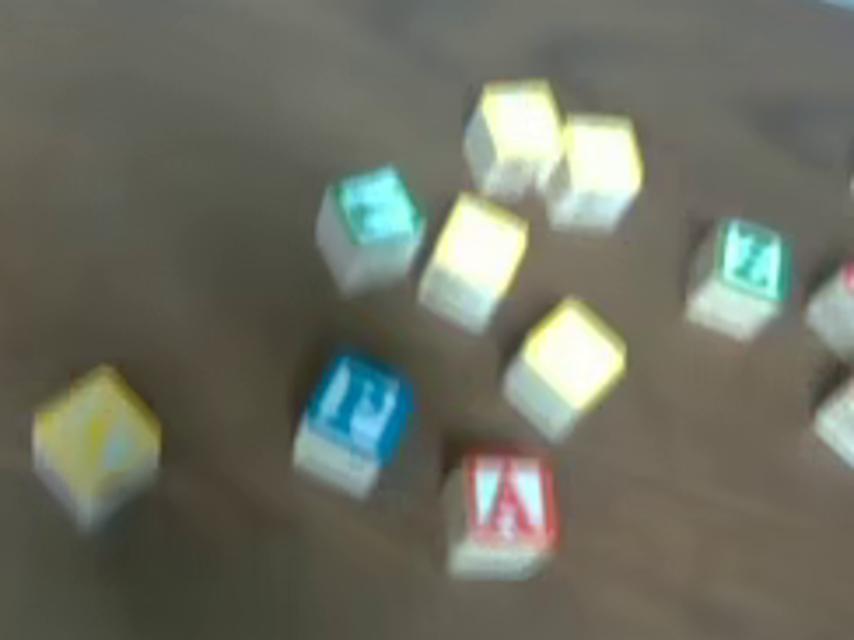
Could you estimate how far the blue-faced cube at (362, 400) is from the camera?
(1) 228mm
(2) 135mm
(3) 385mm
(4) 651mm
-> (3)
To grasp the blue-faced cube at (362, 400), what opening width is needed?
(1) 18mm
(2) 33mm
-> (2)
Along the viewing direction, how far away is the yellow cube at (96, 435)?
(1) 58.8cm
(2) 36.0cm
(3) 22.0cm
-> (2)
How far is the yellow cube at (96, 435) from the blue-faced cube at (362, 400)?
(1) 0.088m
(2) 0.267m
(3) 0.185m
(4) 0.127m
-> (1)
